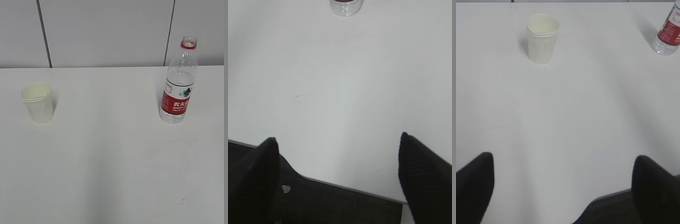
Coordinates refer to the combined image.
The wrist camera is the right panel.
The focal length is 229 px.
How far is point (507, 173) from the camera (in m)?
0.345
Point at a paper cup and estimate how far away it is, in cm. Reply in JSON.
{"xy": [543, 38], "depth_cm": 43.8}
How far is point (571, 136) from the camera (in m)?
0.398
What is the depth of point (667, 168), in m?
0.384
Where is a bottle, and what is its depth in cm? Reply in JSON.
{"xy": [676, 28], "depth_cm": 51.6}
